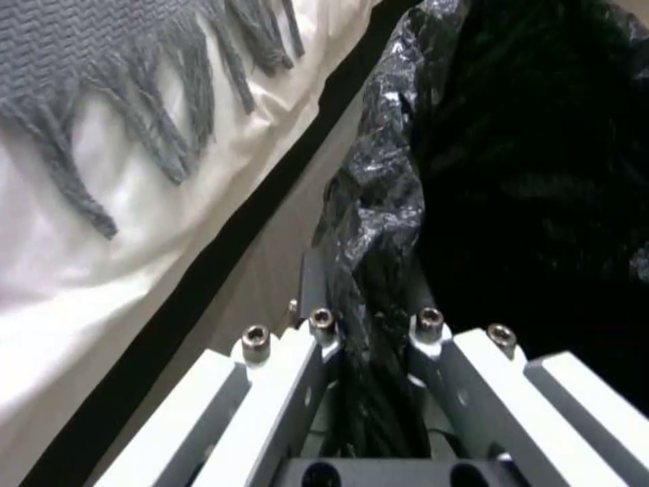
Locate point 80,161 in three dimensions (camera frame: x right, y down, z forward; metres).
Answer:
(-0.189, -0.048, 0.255)

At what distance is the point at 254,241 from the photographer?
51.6 centimetres

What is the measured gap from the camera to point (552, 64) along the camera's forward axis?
0.531ft

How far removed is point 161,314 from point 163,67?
19.0 cm

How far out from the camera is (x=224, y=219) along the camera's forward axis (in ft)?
1.27

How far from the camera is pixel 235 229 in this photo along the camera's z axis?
46.1 centimetres

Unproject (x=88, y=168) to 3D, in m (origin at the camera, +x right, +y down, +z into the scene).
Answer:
(-0.186, -0.045, 0.259)

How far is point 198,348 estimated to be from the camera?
0.46 m

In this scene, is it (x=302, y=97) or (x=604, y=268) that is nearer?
(x=604, y=268)

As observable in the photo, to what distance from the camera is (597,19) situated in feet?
0.48

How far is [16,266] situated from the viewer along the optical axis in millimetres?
223

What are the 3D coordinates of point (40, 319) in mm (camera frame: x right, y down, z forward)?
(-198, 40, 229)

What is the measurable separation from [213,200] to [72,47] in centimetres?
14.9

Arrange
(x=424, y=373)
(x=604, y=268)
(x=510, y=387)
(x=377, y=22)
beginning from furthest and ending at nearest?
(x=377, y=22) → (x=604, y=268) → (x=424, y=373) → (x=510, y=387)

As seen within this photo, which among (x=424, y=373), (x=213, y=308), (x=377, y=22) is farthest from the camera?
(x=377, y=22)

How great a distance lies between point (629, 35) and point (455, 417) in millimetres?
156

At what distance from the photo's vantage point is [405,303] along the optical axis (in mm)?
96

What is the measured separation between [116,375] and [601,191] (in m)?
0.40

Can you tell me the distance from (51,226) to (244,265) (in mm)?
282

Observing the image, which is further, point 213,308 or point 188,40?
point 213,308

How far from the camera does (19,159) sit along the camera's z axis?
0.740ft

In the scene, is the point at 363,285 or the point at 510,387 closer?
the point at 510,387

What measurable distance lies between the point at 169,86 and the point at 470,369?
319 millimetres
